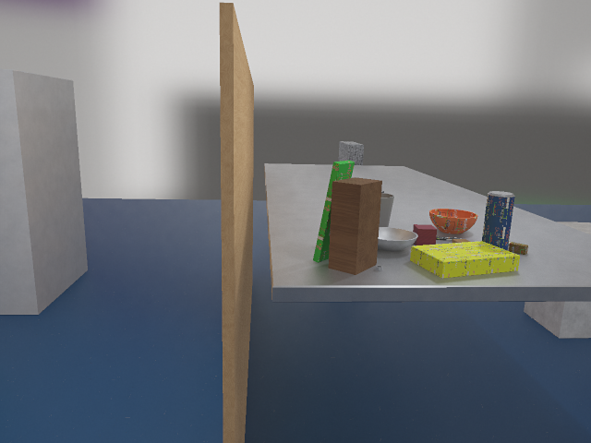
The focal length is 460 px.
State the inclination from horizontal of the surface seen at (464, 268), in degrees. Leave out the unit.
90
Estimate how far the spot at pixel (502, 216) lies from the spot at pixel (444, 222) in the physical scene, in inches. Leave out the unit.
8
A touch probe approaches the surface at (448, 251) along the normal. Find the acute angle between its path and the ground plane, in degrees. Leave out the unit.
90
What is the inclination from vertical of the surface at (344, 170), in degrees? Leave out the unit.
11
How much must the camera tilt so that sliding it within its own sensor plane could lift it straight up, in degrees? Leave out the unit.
13
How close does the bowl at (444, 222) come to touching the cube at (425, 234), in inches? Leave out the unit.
3
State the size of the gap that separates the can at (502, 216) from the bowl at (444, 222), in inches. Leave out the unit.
4
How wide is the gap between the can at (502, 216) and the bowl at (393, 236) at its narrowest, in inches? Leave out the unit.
5
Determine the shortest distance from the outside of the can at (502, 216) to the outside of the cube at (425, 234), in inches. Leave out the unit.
4
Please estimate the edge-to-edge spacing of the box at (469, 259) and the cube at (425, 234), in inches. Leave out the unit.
3
